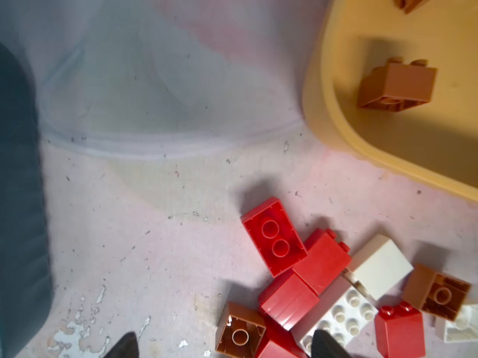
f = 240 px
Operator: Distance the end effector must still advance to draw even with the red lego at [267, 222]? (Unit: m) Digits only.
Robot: 0.093
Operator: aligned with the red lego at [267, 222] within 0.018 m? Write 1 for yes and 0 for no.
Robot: 0
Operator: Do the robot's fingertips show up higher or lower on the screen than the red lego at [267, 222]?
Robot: lower
